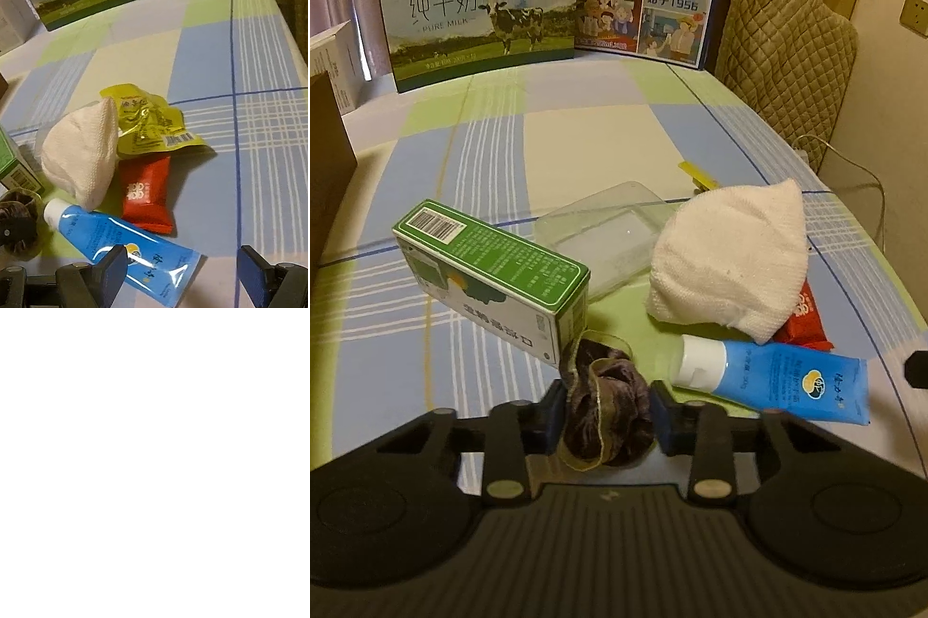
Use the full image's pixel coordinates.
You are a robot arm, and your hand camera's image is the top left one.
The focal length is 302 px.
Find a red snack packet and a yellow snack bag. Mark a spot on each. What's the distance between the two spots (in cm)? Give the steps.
Red snack packet: pixel (147, 190), depth ≈ 23.5 cm
Yellow snack bag: pixel (151, 125), depth ≈ 26.9 cm
Offset across the image ≈ 5.7 cm
Depth offset = 26.9 − 23.5 = 3.4 cm
Straight-line distance = √(offset across the image² + depth offset²) = √(5.7² + 3.4²) = 6.6 cm
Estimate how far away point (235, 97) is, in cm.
30.7
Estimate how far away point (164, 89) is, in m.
0.344
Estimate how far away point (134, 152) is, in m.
0.242
